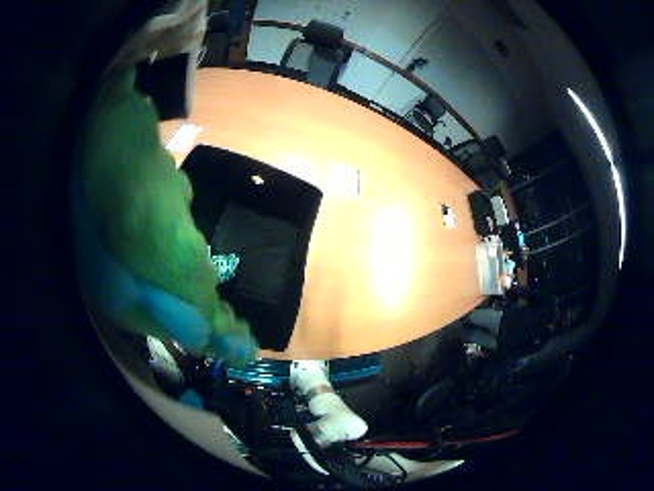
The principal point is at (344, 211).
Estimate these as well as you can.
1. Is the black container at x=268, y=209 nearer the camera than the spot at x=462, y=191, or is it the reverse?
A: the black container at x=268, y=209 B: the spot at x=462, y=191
A
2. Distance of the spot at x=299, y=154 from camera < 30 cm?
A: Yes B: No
B
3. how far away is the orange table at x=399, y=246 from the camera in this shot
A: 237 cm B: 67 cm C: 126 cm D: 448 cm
B
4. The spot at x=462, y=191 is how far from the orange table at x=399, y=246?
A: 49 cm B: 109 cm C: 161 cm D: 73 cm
B
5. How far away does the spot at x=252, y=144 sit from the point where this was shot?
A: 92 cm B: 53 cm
B
